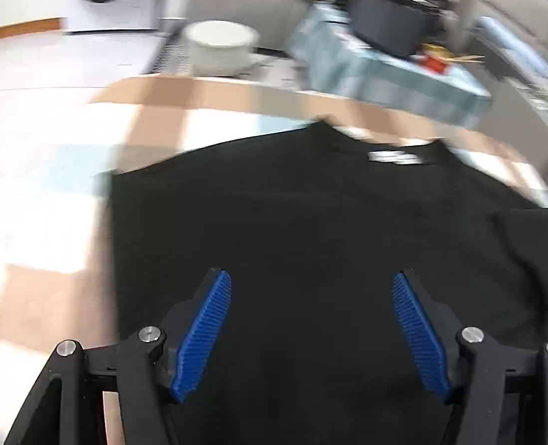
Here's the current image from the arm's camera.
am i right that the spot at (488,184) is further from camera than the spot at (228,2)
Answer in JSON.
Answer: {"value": false}
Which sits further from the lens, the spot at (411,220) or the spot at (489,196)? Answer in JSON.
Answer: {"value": "spot at (489,196)"}
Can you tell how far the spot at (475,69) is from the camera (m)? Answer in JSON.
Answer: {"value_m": 1.750}
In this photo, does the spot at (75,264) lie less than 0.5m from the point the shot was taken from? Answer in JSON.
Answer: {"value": true}
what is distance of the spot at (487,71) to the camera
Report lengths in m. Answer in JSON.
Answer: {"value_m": 1.706}
